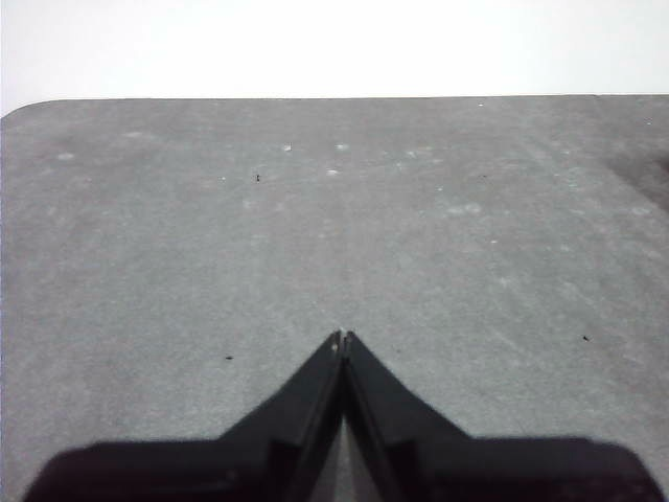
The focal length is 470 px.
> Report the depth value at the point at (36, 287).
32.9cm or so.
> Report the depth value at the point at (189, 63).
66.0cm or so.
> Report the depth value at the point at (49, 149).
52.8cm or so.
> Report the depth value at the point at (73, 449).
23.0cm or so.
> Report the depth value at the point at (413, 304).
31.9cm or so.
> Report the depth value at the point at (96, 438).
23.4cm or so.
